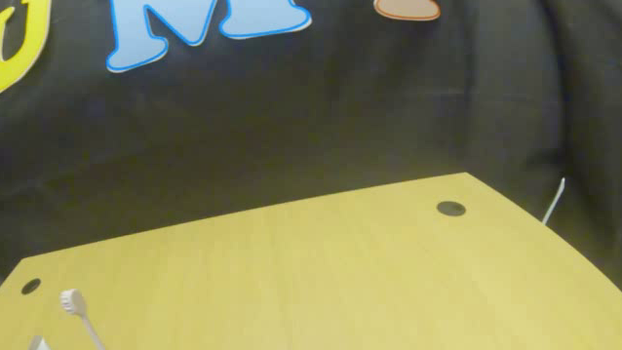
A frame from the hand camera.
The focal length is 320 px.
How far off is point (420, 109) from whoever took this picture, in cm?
Somewhere near 64.7 cm.
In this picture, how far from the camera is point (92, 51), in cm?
Approximately 45.9 cm.
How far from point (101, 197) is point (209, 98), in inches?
About 13.2 in.
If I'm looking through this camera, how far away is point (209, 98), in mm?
The depth is 554 mm.
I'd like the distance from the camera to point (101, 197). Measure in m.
It's roughly 0.596 m from the lens.
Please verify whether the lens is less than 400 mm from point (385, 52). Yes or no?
No
